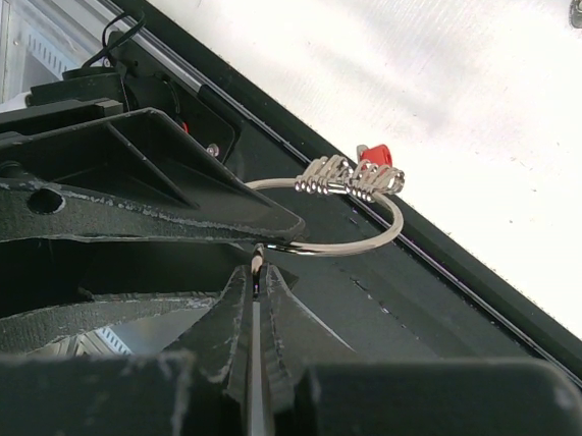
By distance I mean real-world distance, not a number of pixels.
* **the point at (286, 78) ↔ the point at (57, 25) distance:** 33.3 cm.
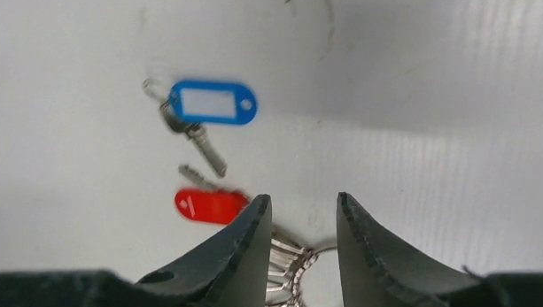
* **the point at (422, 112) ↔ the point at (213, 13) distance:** 11.0 cm.
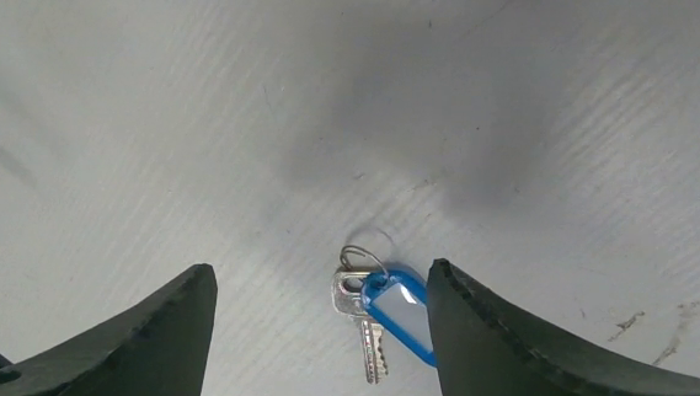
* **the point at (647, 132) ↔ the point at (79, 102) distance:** 18.3 cm.
